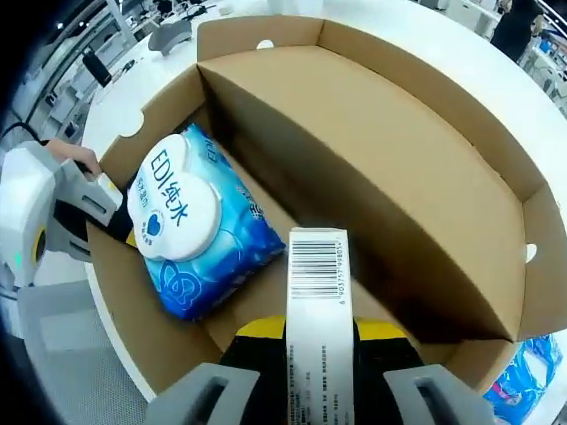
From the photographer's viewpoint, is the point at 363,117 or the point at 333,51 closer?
the point at 363,117

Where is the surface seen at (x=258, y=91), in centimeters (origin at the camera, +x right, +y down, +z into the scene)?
(-1.6, -6.9, 10.6)

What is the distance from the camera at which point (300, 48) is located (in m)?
0.178

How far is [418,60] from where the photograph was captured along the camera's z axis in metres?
0.126

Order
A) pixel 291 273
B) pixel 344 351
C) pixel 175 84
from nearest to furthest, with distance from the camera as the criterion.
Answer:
pixel 344 351, pixel 291 273, pixel 175 84

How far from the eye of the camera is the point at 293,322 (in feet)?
0.252

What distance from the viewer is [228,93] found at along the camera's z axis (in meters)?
0.130

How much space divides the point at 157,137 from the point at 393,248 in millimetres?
203

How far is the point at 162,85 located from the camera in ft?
0.445

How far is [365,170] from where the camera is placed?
0.255 feet

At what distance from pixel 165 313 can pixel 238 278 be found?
71mm

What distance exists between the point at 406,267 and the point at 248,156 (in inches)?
6.30

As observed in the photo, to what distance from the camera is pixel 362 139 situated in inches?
3.51

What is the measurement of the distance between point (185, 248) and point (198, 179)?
0.044 meters

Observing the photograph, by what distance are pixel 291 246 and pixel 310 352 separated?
1.88 inches

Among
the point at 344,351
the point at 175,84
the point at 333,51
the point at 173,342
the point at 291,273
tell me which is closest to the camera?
the point at 344,351

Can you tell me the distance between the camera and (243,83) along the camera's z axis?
4.37 inches

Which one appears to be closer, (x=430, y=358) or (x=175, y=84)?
(x=430, y=358)

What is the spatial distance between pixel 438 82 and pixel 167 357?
299 mm

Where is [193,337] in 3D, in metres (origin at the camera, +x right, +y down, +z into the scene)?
(-0.075, 0.096, 0.135)

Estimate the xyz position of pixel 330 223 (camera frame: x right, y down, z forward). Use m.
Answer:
(0.034, 0.008, 0.150)

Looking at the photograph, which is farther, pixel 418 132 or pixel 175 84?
pixel 175 84

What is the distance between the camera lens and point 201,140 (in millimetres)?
160
